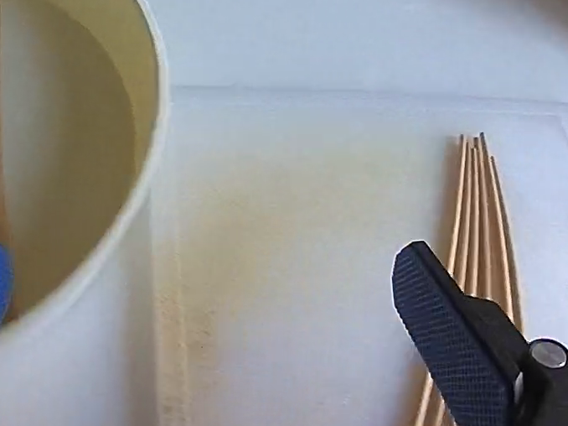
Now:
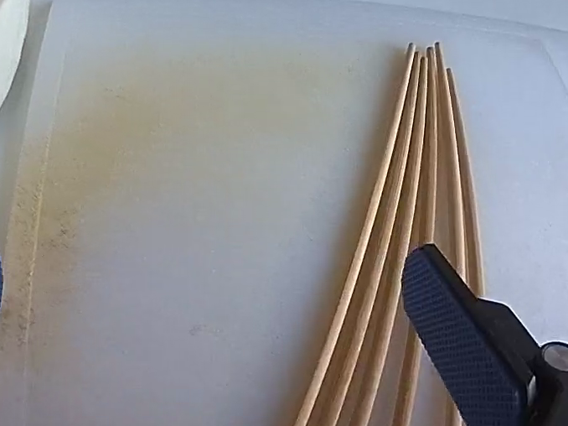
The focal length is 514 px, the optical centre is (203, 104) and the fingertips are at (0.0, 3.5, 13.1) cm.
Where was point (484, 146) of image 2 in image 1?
[520, 221]
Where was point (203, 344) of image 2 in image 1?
[329, 412]
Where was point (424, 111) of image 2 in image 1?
[477, 198]
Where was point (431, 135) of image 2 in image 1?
[484, 219]
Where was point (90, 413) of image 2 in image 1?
out of view
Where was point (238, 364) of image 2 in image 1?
[358, 425]
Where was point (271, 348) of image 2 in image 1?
[382, 409]
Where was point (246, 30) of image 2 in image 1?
[328, 130]
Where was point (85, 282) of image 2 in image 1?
[228, 374]
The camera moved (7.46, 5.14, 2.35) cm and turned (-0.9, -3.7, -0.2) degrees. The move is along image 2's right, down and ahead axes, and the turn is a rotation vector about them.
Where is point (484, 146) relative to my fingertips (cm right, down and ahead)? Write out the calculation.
Same point in image 1: (520, 221)
Lens distortion: too large to triangulate
Depth by eye ~ 25.0 cm
Right of the camera ~ 15.3 cm
Down from the camera ~ 2.3 cm
From the fingertips = (right, down, depth) - fingertips = (15.3, 2.3, 25.0) - (0.0, 3.5, 13.1) = (15.3, -1.2, 11.9) cm
Would closing now pinch that exact spot? no
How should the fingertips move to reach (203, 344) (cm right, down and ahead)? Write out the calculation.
Same point in image 1: (329, 412)
Lens distortion: too large to triangulate
Depth by eye ~ 18.2 cm
Right of the camera ~ 0.0 cm
Down from the camera ~ 9.2 cm
From the fingertips = (right, down, depth) - fingertips = (0.0, 9.2, 18.2) - (0.0, 3.5, 13.1) = (0.0, 5.7, 5.1) cm
Would closing now pinch that exact spot? no
